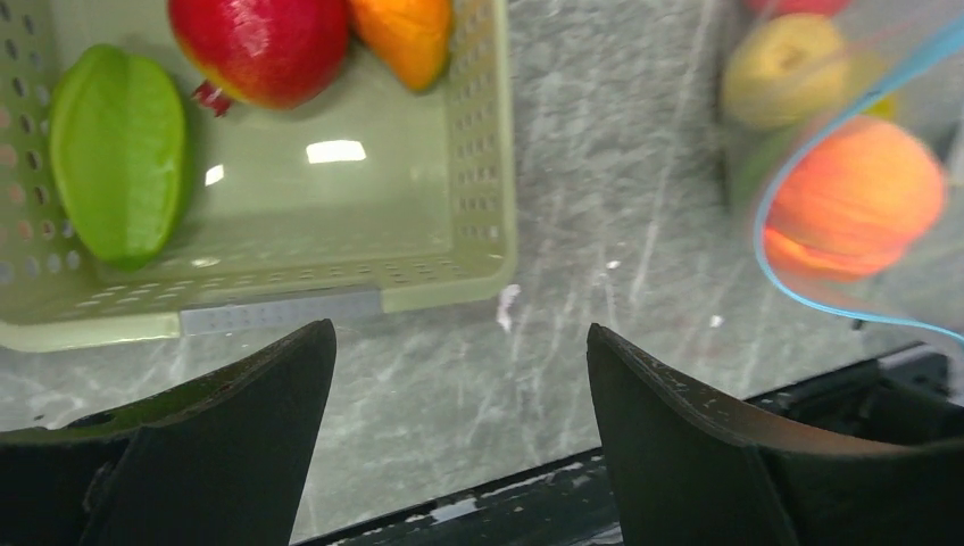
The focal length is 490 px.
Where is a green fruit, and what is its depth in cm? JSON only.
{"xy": [118, 124], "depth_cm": 20.8}
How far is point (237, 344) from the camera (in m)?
0.278
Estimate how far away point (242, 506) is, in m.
0.092
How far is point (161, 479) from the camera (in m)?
0.069
